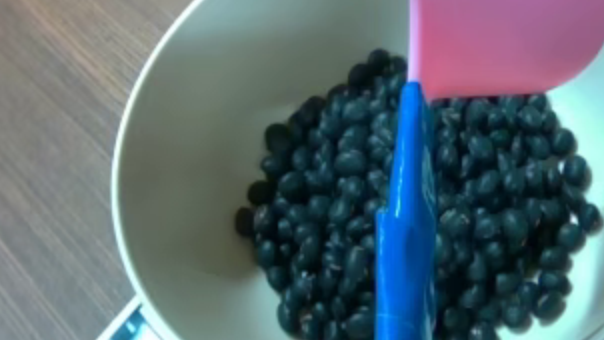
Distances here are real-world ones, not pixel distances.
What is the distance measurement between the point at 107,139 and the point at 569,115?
9.24 inches

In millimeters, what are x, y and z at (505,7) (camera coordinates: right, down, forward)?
(35, -28, 107)

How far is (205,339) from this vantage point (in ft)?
0.596

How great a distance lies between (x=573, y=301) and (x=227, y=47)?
0.479 feet

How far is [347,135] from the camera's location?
23.3 centimetres

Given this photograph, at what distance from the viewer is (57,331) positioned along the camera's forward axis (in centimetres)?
31.0

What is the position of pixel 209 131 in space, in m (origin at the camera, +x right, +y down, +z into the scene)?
(-0.032, -0.014, 0.238)

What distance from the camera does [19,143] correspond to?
14.73 inches

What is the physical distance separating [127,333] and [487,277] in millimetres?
150

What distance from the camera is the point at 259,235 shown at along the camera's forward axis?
9.21 inches

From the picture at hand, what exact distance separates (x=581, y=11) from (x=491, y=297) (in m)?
0.120

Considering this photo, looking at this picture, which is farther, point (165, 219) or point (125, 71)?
point (125, 71)

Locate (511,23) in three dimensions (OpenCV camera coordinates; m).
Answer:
(0.036, -0.025, 0.108)

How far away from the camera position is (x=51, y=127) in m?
0.372

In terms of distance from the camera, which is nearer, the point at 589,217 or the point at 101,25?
the point at 589,217

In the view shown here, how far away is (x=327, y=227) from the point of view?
0.738 feet

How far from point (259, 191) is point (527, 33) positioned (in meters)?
0.150

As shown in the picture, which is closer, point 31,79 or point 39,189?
point 39,189

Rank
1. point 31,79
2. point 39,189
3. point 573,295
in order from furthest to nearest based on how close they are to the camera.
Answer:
1. point 31,79
2. point 39,189
3. point 573,295

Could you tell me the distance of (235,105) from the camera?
0.802 feet

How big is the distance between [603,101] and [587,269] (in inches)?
2.27

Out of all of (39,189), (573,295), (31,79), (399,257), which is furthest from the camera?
(31,79)

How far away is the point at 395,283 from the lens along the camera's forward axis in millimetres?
81
